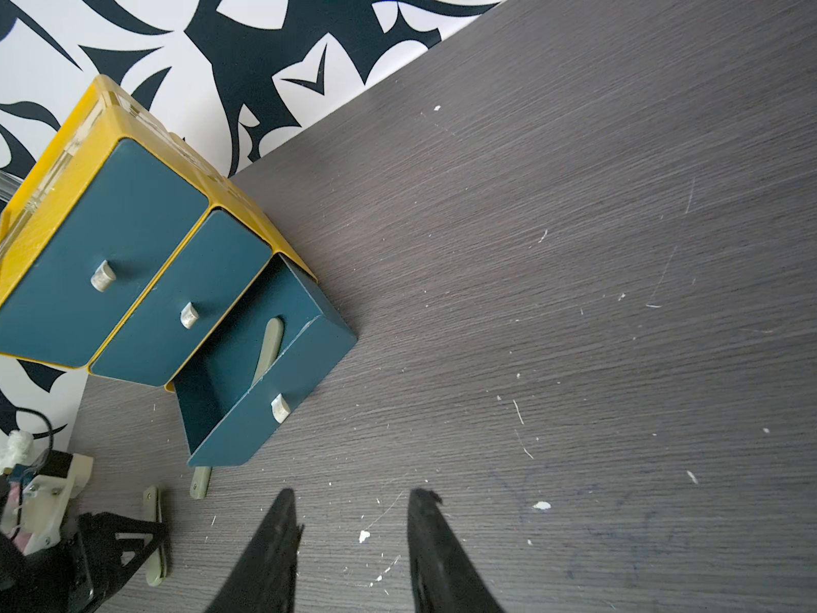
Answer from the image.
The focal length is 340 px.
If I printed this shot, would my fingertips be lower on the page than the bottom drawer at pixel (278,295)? yes
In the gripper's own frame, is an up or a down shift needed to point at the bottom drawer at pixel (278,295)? down
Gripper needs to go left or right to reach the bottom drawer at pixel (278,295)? left
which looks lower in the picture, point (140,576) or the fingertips point (140,576)
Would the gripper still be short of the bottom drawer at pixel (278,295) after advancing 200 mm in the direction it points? yes
